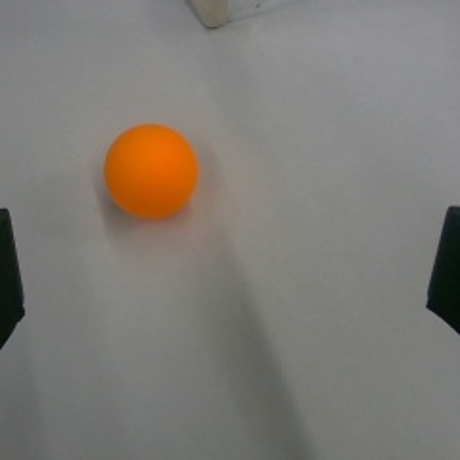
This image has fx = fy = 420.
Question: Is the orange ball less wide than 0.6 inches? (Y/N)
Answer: N

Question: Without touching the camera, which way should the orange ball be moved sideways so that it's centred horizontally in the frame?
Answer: Right

